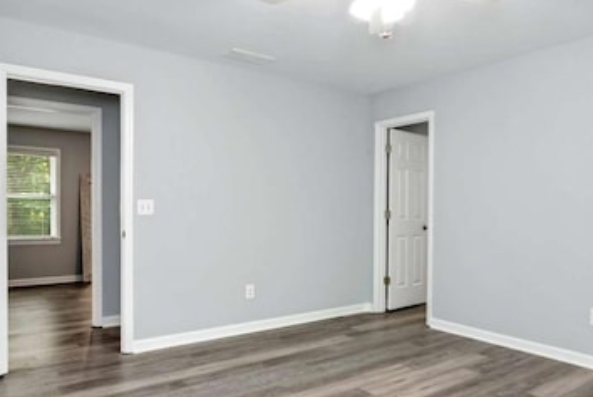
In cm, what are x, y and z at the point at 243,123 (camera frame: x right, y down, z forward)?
(-45, -68, 459)

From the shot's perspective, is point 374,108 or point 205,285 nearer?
point 205,285

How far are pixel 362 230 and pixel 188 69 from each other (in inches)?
93.5

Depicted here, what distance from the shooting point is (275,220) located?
4771mm

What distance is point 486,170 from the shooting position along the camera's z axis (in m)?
4.15

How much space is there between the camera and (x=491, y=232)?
13.4 ft

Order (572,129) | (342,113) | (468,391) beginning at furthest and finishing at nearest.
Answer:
(342,113) > (572,129) > (468,391)

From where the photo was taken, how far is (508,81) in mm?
3960

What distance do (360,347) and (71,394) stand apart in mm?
2062

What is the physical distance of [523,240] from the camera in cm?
383

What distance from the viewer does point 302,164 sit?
4.94 meters

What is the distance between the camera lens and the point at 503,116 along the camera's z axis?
4.00 meters

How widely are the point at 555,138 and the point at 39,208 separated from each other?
7.43 meters

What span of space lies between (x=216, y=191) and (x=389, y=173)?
6.38 feet

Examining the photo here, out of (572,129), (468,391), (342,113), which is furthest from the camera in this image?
(342,113)

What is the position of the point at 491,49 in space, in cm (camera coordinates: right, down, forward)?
(154, -117, 375)

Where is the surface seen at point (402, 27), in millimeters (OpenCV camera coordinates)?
(754, -1187, 3403)

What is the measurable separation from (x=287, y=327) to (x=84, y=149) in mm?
5256

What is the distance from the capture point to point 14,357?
399cm

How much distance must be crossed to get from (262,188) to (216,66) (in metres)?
1.15

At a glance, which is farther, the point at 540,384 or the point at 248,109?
the point at 248,109

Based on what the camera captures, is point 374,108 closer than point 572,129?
No

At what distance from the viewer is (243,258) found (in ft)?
15.0
